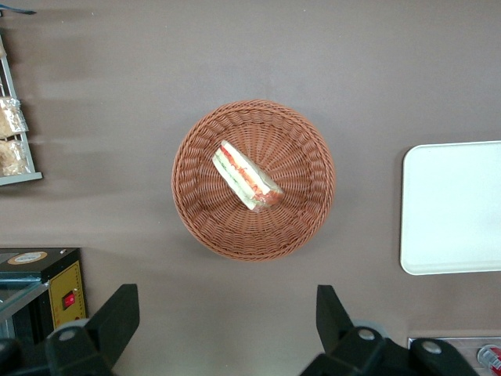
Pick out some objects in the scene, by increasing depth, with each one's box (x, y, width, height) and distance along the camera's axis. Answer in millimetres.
1. wrapped sandwich: [212, 140, 72, 72], 486 mm
2. black yellow machine: [0, 248, 87, 97], 506 mm
3. clear plastic food package: [0, 139, 32, 37], 569 mm
4. brown wicker basket: [172, 100, 163, 162], 574 mm
5. white tray: [401, 141, 100, 134], 607 mm

